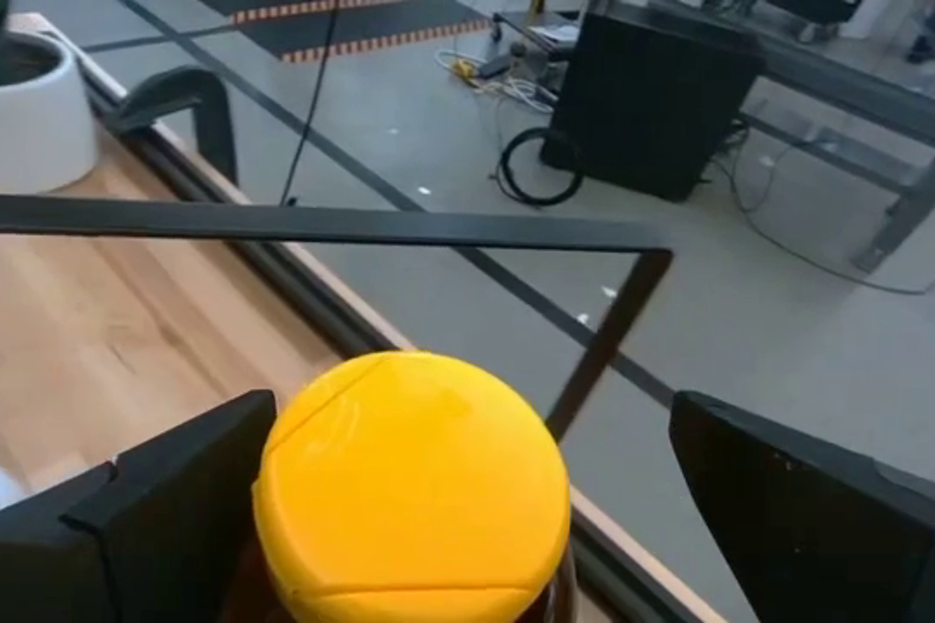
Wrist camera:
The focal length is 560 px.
Q1. Should the TCP slide left or right to align with the yellow-capped amber bottle at column 411, row 475?
A1. left

